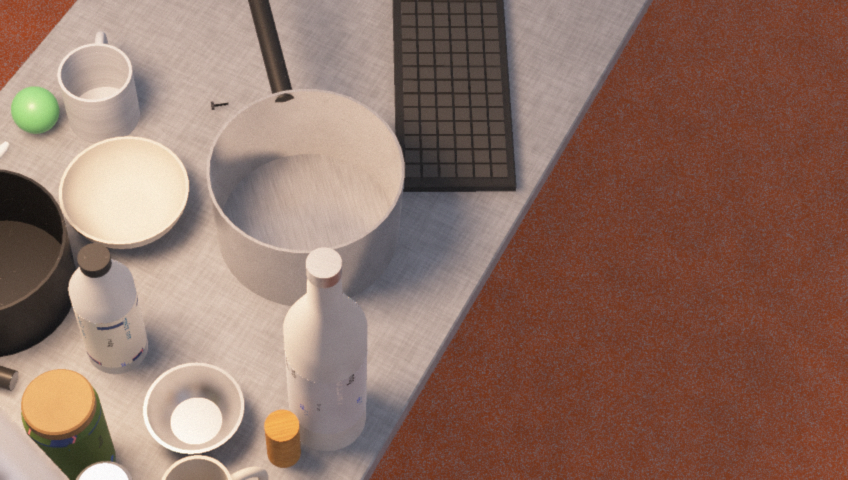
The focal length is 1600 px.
If I'm looking through this camera, how far away is the mug at (99, 81)?
(A) 1.79m
(B) 0.86m
(A) 1.79m

If I'm looking through this camera, how far away is the bowl at (193, 408)?
(A) 1.60m
(B) 0.48m
(C) 1.07m
(D) 0.71m
(A) 1.60m

If I'm looking through this camera, how far away is the spot at pixel (214, 333)?
(A) 0.36m
(B) 1.65m
(C) 0.17m
(D) 0.77m
(B) 1.65m

If I'm looking through this camera, how far away is the bottle at (326, 357)?
(A) 0.77m
(B) 1.42m
(C) 0.42m
(B) 1.42m

If I'm looking through this camera, how far away is the spot at pixel (337, 153)?
(A) 1.76m
(B) 0.94m
(C) 3.28m
(A) 1.76m

If I'm looking through this camera, how far away is the spot at pixel (347, 257)?
(A) 0.44m
(B) 0.83m
(C) 1.60m
(C) 1.60m

